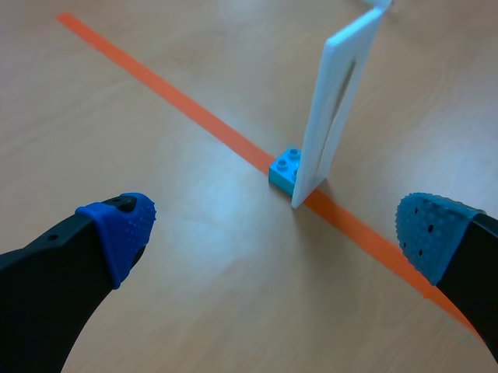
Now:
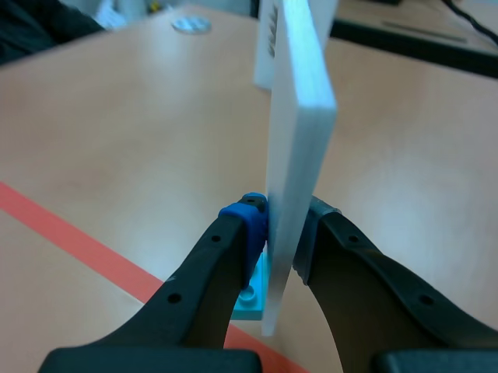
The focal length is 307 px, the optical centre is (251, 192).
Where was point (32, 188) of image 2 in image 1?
[128, 44]
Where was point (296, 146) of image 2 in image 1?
moved
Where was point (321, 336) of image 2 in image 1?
[344, 176]
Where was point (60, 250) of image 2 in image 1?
[151, 91]
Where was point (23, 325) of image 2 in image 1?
[129, 134]
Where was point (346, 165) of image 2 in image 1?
[399, 59]
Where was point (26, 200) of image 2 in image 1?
[125, 53]
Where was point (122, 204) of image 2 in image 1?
[198, 65]
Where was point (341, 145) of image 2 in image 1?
[399, 41]
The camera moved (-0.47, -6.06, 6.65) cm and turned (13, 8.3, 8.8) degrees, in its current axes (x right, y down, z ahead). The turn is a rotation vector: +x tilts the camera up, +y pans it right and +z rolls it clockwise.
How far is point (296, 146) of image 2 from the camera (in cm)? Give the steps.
Match in image 1: it moved, so can't triangulate
Estimated depth ≈ 6.2 cm
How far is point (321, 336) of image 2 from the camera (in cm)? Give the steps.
Match in image 1: (344, 176)
Lens distortion: small
Corrected for the turn = (344, 176) rotated by (-13, -8.3, -8.8) degrees = (300, 235)
Shift in y = 235 - 336 = -101 px
Pixels from centre = 235 - 192 = 43 px
Depth = (focal length · move down - pixels from centre · move ahead) / shift = (307 · (-6.06) - 43 · 6.65) / (-101) = (-1860.42 - 285.95) / (-101) = -2146.37 / (-101) = 21.3 cm
